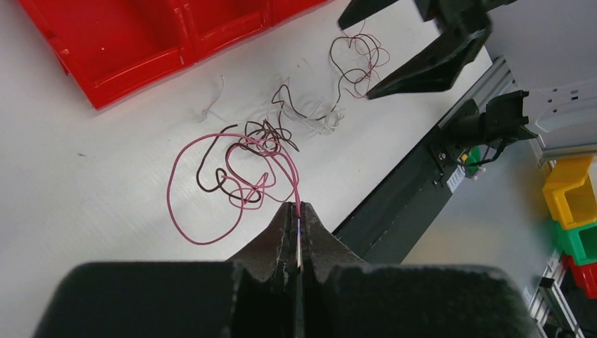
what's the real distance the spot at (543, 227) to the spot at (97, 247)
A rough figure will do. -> around 96 cm
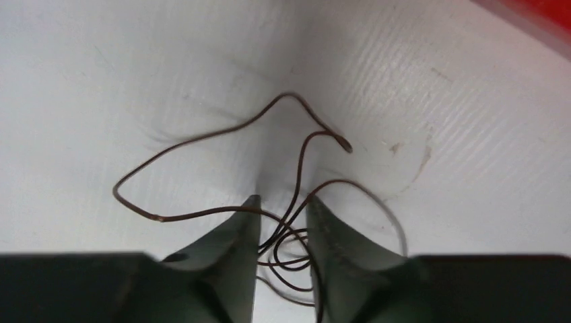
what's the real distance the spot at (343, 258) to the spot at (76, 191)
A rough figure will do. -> around 16 cm
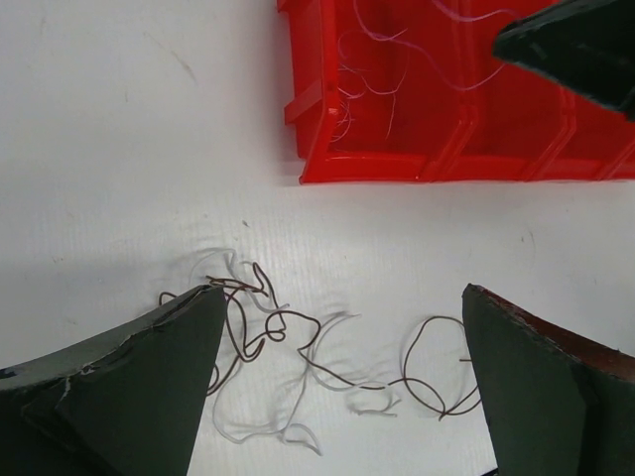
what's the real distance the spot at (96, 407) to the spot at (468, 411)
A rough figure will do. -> around 41 cm
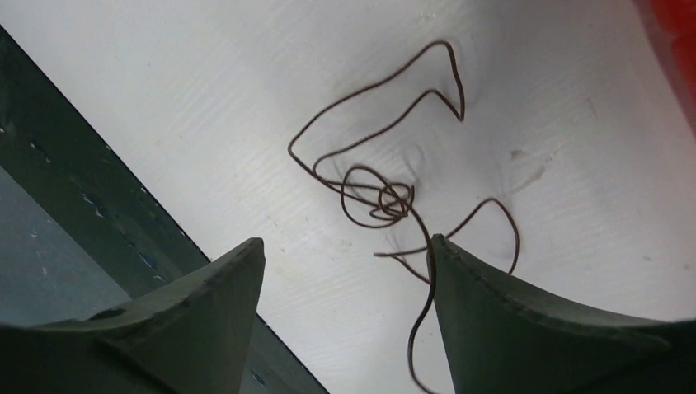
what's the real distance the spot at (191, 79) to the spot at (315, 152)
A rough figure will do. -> around 9 cm
